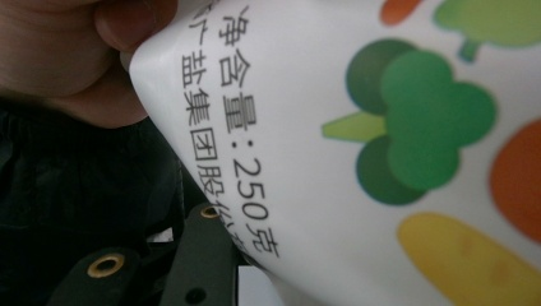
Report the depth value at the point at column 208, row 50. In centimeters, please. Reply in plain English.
The point at column 208, row 50 appears at a camera distance of 6.2 cm.
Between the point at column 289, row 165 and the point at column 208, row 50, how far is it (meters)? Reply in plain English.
Measured in 3D, the distance from the point at column 208, row 50 to the point at column 289, row 165 is 0.031 m.
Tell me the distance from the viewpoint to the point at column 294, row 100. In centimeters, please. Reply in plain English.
Measured from the camera, the point at column 294, row 100 is 5.4 cm away.
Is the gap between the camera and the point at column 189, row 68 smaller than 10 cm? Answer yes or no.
yes
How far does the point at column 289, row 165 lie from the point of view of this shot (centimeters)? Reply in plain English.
The point at column 289, row 165 appears at a camera distance of 5.9 cm.
